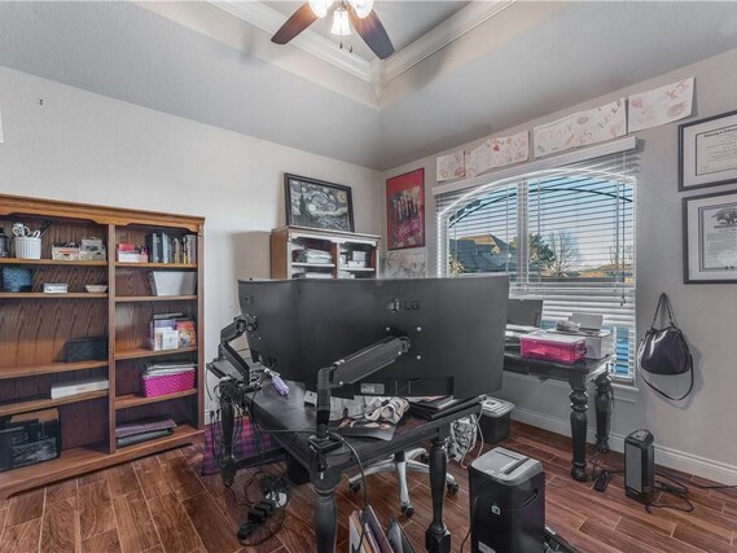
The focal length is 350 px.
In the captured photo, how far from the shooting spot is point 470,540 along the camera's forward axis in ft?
4.80

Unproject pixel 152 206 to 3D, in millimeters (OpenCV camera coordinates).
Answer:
(-1658, -535, 2667)

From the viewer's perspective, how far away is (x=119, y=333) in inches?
99.3

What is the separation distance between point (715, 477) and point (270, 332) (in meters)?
2.69

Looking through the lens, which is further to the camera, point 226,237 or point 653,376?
point 226,237

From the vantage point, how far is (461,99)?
287 cm

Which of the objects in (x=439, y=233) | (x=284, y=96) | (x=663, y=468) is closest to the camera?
(x=663, y=468)

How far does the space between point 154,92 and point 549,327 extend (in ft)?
11.4

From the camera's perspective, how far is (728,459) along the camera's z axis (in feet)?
6.76

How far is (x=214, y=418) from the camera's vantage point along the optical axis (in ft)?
8.80

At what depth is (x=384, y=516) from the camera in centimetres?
175

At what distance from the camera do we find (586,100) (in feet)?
8.51

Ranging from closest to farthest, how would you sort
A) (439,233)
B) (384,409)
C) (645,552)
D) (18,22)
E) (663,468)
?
(384,409) → (645,552) → (18,22) → (663,468) → (439,233)

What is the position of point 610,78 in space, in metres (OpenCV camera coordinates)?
(1.60, -1.32, 2.37)

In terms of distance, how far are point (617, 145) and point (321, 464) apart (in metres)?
2.70

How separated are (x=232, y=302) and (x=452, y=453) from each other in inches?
83.7

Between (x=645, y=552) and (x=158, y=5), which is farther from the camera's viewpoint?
(x=158, y=5)

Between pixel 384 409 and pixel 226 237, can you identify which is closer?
pixel 384 409

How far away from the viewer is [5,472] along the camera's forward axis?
6.46ft

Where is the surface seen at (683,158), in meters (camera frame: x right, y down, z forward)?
(1.91, -0.72, 2.18)

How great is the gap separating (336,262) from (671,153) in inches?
102

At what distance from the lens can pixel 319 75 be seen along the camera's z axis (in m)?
2.84

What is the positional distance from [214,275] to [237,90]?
1.48m
